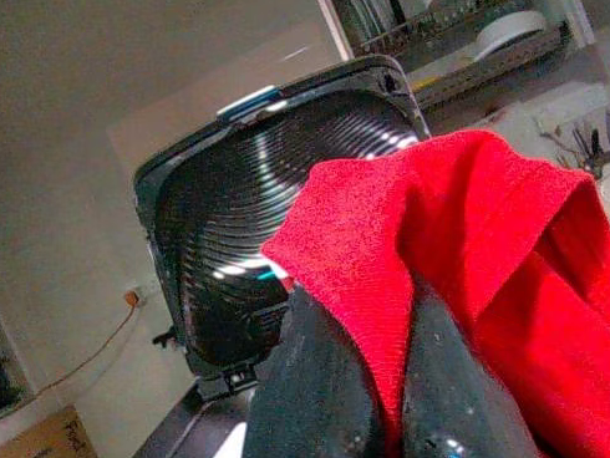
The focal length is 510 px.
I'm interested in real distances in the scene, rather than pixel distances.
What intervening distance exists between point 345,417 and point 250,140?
773mm

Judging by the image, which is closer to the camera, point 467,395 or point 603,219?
point 467,395

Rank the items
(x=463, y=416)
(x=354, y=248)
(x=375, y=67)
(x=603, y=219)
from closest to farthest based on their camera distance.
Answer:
(x=463, y=416) → (x=354, y=248) → (x=603, y=219) → (x=375, y=67)

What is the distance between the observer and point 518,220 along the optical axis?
0.097 meters

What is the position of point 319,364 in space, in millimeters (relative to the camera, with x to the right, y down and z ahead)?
(2, 17, 63)

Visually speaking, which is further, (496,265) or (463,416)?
(496,265)

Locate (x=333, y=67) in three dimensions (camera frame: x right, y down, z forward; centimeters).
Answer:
(4.4, -24.9, 77.6)

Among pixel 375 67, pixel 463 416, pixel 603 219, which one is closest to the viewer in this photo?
pixel 463 416

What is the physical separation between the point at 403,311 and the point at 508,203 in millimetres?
44

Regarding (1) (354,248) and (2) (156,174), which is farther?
(2) (156,174)

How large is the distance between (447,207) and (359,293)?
0.040 metres

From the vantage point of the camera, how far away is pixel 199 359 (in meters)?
0.837

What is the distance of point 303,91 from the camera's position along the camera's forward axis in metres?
0.790

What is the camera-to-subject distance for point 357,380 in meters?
0.062

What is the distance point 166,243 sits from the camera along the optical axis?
0.842 meters

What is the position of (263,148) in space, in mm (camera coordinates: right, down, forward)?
(-66, -127, 801)

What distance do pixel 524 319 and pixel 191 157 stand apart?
0.786 m

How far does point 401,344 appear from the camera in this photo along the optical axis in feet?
0.216

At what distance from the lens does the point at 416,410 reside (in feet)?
0.195

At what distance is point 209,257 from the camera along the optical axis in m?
0.812

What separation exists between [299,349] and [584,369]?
0.058 meters

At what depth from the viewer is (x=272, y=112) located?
0.800 metres
